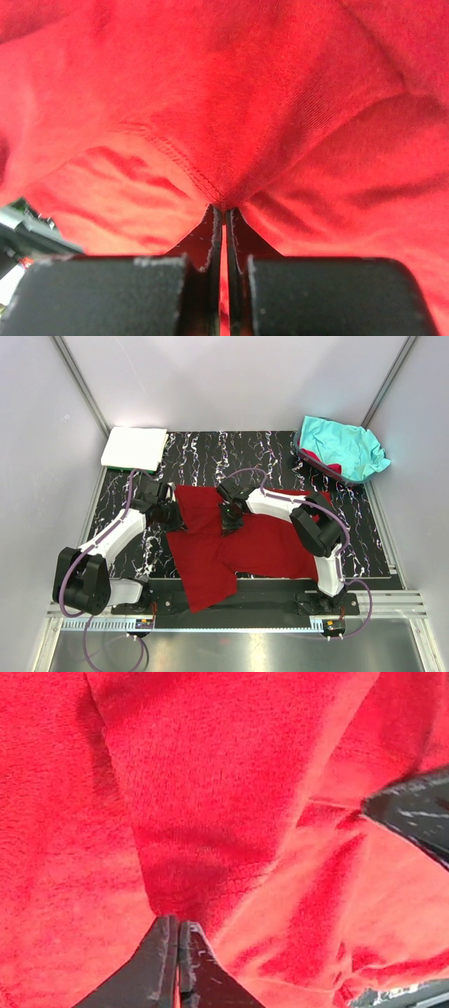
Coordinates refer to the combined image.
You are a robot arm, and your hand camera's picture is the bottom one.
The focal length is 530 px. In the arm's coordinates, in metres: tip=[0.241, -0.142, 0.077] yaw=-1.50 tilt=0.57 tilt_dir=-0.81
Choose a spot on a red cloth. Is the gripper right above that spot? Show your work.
Red cloth: pixel (198, 778)
Where the gripper would land: (143, 885)
Offset right in the picture ≈ 0.022 m
Offset up in the picture ≈ 0.032 m
Picture right, in the arm's axes = (cos(yaw), sin(yaw)) = (cos(-1.50), sin(-1.50)) = (0.071, -0.997)
Picture up, in the arm's axes = (-sin(yaw), cos(yaw)) = (0.997, 0.071)
Move = offset right × picture right + offset up × picture up = 0.022 × (0.071, -0.997) + 0.032 × (0.997, 0.071) = (0.033, -0.020) m
Goal = tip + move = (0.241, -0.142) + (0.033, -0.020) = (0.274, -0.162) m
Distance to move = √(0.033² + (-0.020)²) = 0.039 m
Lined up (within 0.02 m)? 0.039 ≥ 0.02, so no
